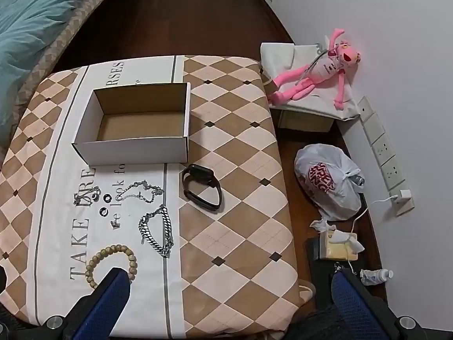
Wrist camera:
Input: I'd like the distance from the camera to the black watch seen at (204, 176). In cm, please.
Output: 36.0 centimeters
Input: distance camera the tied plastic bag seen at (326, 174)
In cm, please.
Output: 72.1 centimeters
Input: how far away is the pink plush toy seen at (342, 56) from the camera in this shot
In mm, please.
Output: 689 millimeters
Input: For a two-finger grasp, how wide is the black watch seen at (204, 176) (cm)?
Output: 6.5 centimeters
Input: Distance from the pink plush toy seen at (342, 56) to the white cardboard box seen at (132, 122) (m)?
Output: 0.747 meters
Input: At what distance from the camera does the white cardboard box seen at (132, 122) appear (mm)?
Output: 405 millimeters
